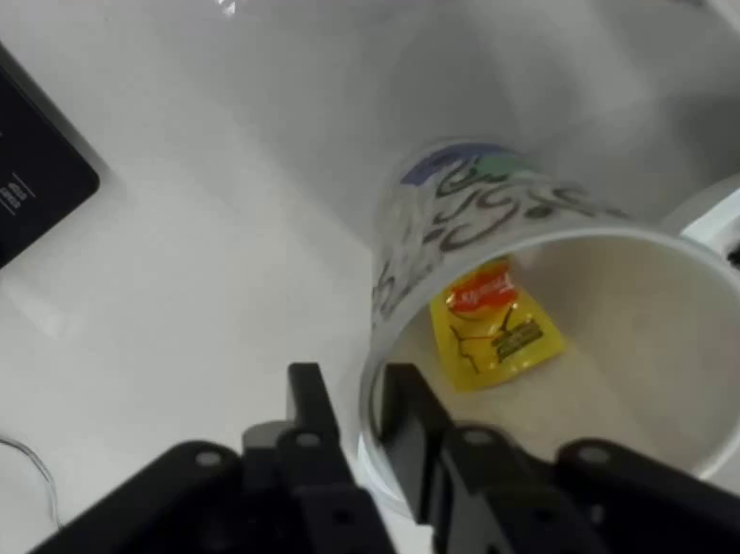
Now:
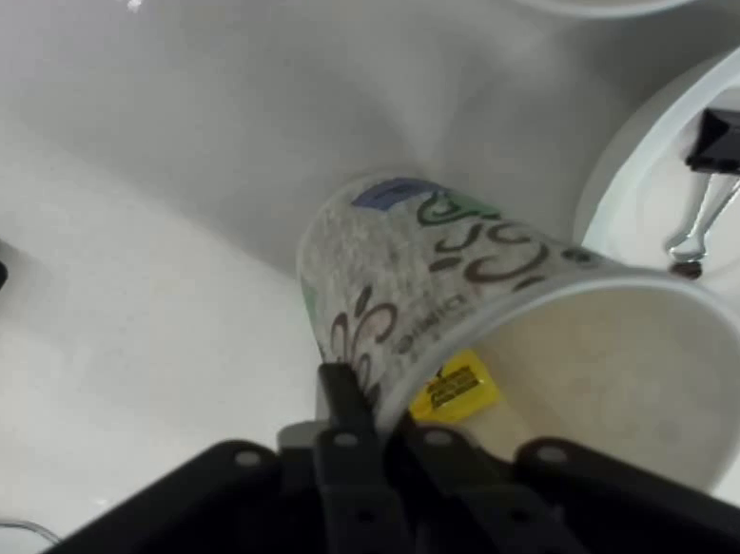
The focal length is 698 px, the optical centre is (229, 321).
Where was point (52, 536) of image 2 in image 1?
[42, 467]
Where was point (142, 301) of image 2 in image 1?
[207, 249]
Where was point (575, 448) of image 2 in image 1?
on the gripper
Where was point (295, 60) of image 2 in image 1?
[422, 57]
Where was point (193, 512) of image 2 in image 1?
on the gripper
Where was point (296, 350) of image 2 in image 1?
[335, 336]
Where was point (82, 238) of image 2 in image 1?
[172, 171]
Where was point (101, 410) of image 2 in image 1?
[132, 347]
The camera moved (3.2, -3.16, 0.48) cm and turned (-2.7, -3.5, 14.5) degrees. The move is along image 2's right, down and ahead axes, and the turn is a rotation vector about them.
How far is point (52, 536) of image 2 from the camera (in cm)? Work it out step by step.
In image 1: (42, 467)
Lens distortion: small
Corrected for the turn = (42, 467) rotated by (2.7, 3.5, -14.5) degrees = (125, 467)
Shift in x = 125 - 52 = 73 px
Pixels from centre = 125 - 229 = -104 px
Depth = (focal length * move right - pixels from centre * move ahead) / shift = (698 * 3.2 - (-104) * 0.48) / 73 = (2233.6 - (-49.92)) / 73 = 2283.52 / 73 = 31.3 cm
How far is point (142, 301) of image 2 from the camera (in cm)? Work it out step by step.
In image 1: (207, 249)
Lens distortion: small
Corrected for the turn = (207, 249) rotated by (2.7, 3.5, -14.5) degrees = (228, 218)
Shift in x = 228 - 142 = 86 px
Pixels from centre = 228 - 229 = -1 px
Depth = (focal length * move right - pixels from centre * move ahead) / shift = (698 * 3.2 - (-1) * 0.48) / 86 = (2233.6 - (-0.48)) / 86 = 2234.08 / 86 = 26.0 cm
